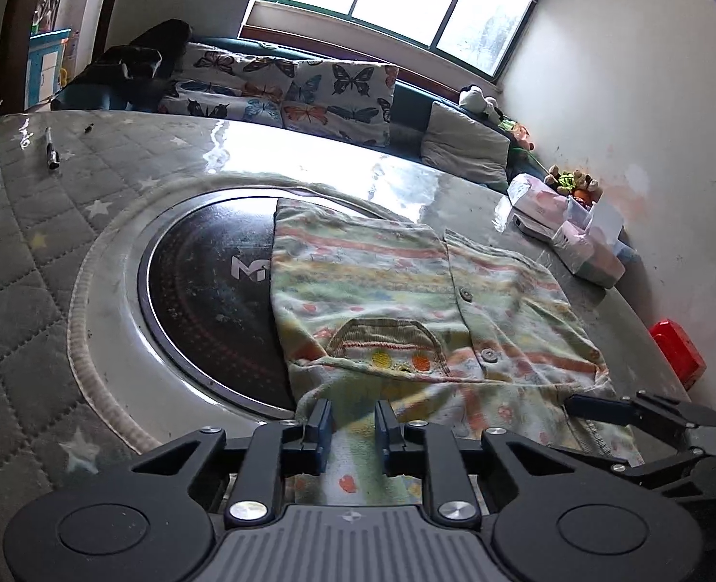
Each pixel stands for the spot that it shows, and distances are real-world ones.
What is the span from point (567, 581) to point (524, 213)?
70.4cm

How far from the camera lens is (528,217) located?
2.068 ft

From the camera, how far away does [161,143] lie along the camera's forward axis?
1.142ft

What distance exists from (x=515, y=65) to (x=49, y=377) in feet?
11.191

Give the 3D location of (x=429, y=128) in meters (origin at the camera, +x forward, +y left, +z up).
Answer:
(1.941, -0.420, 0.968)

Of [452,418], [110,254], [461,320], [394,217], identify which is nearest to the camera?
[452,418]

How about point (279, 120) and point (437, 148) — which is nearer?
point (279, 120)

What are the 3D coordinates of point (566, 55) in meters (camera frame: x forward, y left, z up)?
(1.905, -1.553, 1.814)

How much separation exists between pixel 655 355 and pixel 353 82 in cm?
177.8

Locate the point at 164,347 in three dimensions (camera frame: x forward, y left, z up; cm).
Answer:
(17.3, 10.5, -2.9)

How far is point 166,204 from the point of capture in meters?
0.266

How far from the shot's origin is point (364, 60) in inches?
78.80

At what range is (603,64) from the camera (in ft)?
5.298

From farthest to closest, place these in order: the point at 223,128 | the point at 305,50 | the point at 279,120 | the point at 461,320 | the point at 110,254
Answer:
the point at 305,50
the point at 279,120
the point at 223,128
the point at 461,320
the point at 110,254

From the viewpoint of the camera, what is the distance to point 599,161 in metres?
1.762

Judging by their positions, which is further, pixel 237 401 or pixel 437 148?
pixel 437 148

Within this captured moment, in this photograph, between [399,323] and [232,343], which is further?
[399,323]

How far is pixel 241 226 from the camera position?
0.279 meters

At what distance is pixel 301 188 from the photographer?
0.364 meters

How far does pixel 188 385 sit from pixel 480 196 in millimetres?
568

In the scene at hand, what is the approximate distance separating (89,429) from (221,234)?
18.0cm

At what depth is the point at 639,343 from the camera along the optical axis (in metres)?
0.430

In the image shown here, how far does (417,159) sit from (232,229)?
1793 mm
